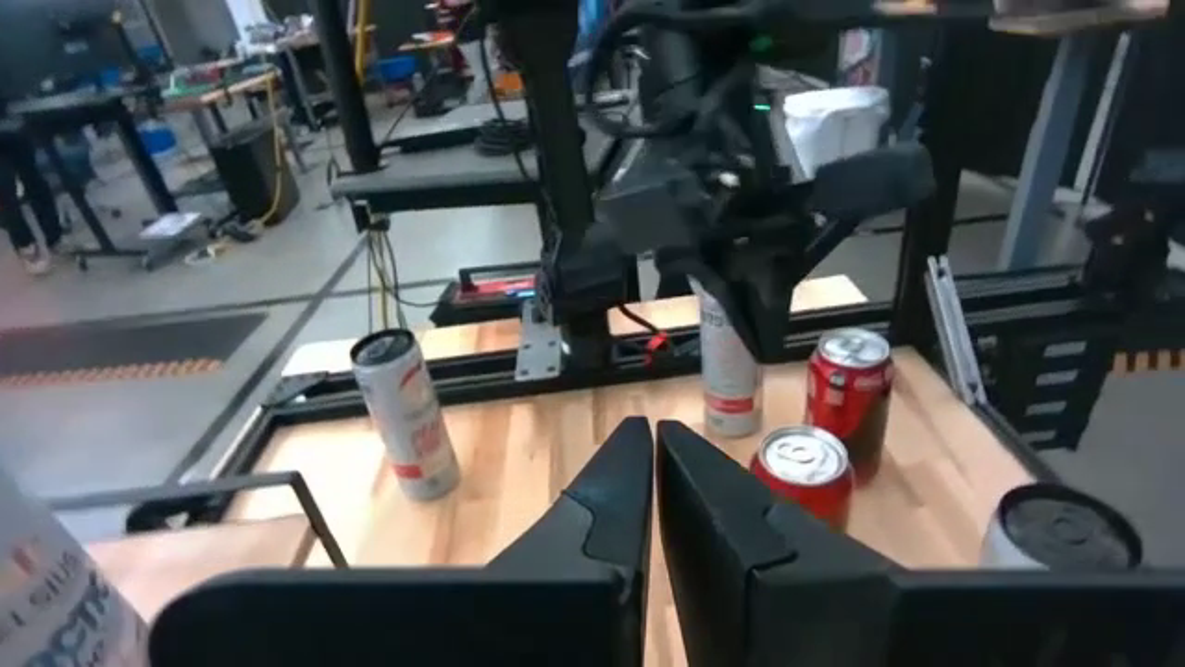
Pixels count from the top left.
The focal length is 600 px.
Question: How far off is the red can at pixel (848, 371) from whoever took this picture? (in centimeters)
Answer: around 45.9 cm

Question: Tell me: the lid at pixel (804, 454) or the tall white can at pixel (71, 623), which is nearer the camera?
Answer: the tall white can

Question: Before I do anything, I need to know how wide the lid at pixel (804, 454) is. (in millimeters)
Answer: around 52 mm

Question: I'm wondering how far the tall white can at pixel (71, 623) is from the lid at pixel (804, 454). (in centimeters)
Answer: around 35.7 cm

